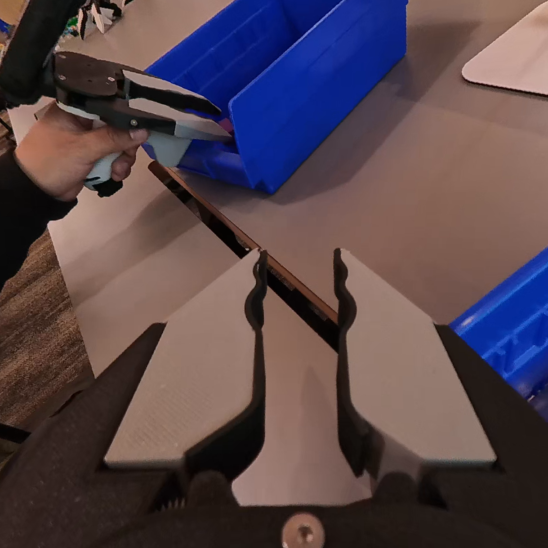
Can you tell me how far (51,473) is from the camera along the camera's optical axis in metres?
0.063

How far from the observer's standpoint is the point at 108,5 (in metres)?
1.404

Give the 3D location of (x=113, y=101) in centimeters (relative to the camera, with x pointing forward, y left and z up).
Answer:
(33.4, 13.6, 14.9)

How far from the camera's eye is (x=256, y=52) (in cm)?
52.0

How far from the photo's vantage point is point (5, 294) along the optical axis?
2.100m

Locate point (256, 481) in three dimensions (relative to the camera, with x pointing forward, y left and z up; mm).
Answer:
(207, 9, -121)

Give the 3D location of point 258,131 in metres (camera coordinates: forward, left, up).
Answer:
(0.323, 0.011, 0.124)

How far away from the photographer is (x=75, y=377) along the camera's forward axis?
146.9 centimetres

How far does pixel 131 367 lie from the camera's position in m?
0.083

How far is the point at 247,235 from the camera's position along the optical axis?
0.351m

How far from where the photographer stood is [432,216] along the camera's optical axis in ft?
0.899

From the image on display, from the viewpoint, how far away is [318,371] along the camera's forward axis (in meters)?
0.234
